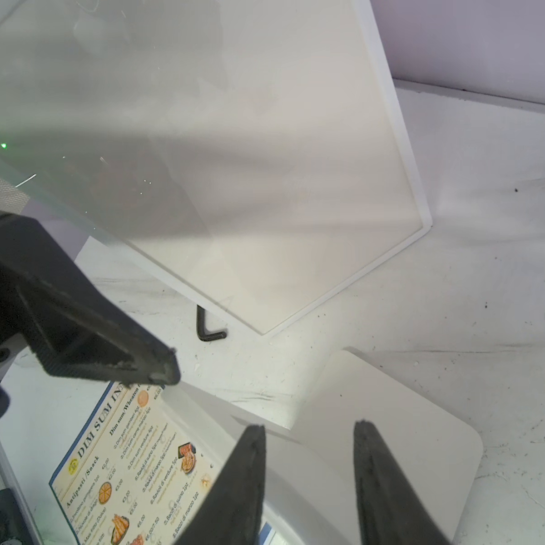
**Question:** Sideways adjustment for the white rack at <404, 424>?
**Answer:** 9.0 cm right

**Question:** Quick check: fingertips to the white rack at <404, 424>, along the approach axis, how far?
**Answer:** 13.2 cm

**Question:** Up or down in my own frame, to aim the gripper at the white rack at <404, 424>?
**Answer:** down

